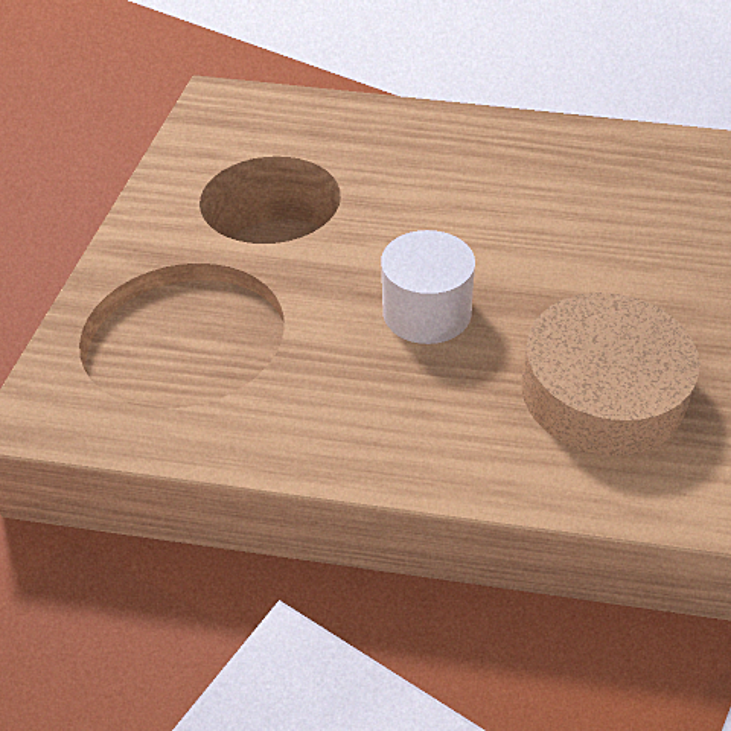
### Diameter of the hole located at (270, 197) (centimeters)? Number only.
4.0

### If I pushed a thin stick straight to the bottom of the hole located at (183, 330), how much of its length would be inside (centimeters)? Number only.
0.6

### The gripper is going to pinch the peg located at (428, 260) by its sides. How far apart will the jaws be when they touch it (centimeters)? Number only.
2.3

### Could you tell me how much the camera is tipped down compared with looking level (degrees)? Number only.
48

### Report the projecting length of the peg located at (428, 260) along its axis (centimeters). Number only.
1.7

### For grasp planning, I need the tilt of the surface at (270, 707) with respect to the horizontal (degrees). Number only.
0

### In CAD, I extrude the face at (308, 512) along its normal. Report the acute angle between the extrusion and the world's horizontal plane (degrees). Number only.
0

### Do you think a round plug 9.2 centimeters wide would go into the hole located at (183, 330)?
nope

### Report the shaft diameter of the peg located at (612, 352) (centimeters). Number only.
3.9

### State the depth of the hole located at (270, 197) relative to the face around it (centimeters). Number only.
2.4

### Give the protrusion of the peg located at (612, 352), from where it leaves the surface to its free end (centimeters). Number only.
1.3

